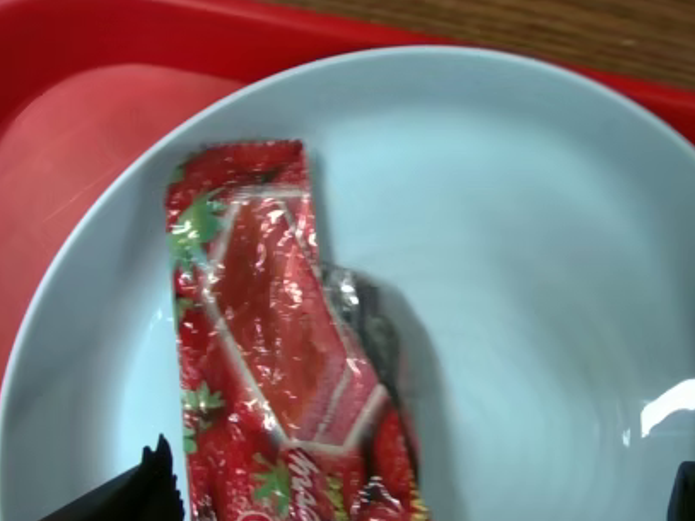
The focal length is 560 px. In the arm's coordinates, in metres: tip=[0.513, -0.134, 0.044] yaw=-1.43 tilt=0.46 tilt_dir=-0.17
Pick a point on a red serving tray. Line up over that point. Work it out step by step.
Red serving tray: at (52, 74)
Where the gripper would land: (406, 455)
Gap right in the image ≈ -0.079 m
Gap up in the image ≈ 0.082 m
Image right, in the arm's axes = (cos(yaw), sin(yaw)) = (cos(-1.43), sin(-1.43)) = (0.140, -0.990)
Image up, in the arm's axes = (-sin(yaw), cos(yaw)) = (0.990, 0.140)
Move = gap right × image right + gap up × image up = -0.079 × (0.140, -0.990) + 0.082 × (0.990, 0.140) = (0.070, 0.090) m
New position = tip + move = (0.513, -0.134) + (0.070, 0.090) = (0.583, -0.044) m
Length of the move = √(0.070² + 0.090²) = 0.114 m
Lined up before the move (within 0.02 m)? 0.114 ≥ 0.02, so no
